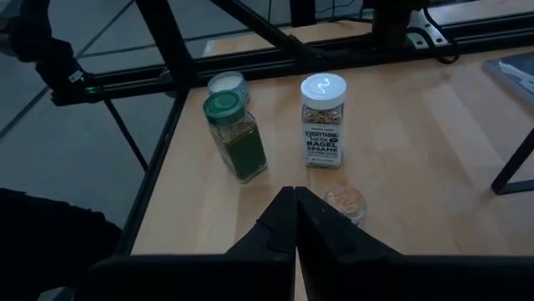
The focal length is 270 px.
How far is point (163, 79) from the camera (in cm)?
49.7
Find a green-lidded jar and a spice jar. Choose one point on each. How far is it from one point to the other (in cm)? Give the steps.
Green-lidded jar: pixel (232, 124), depth ≈ 27.4 cm
Spice jar: pixel (323, 88), depth ≈ 26.6 cm
Difference in the image plane ≈ 9.7 cm
Depth difference = 27.4 − 26.6 = 0.8 cm
Straight-line distance = √(difference in the image plane² + depth difference²) = √(9.7² + 0.8²) = 9.7 cm
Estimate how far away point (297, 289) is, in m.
0.248
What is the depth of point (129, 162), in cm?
153.4
